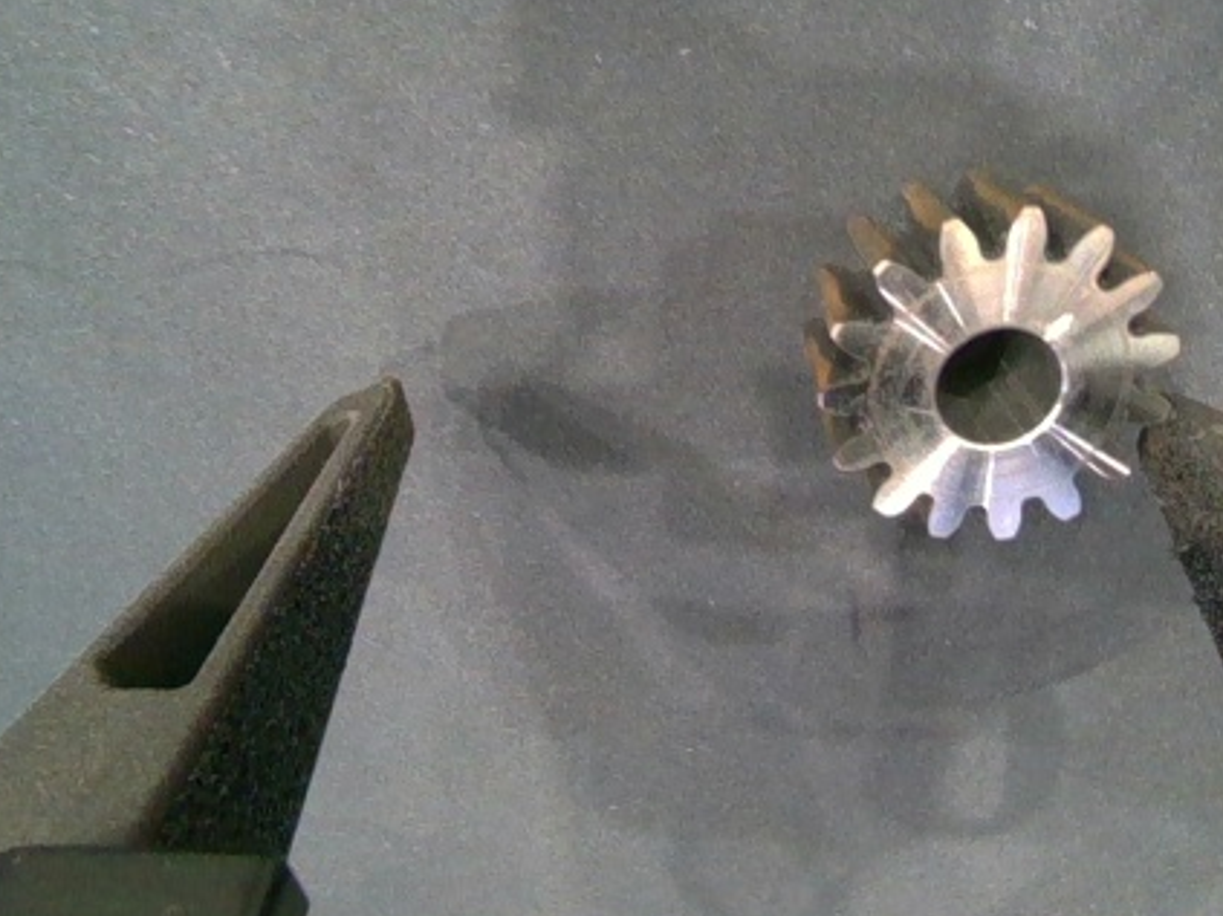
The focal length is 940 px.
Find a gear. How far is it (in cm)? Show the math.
Pixel: (981, 394)
Edge pixels: (829, 305), (1130, 424)
Size in pixels = sqrt((1130 - 829)^2 + (424 - 305)^2) = 324 px
Real size ≈ 3.8 cm
Depth = focal length * real size / size in pixels = 940 * 3.8 / 324 = 11.0 cm
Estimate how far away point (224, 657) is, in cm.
7.8
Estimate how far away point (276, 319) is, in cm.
13.4
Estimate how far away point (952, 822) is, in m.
0.179
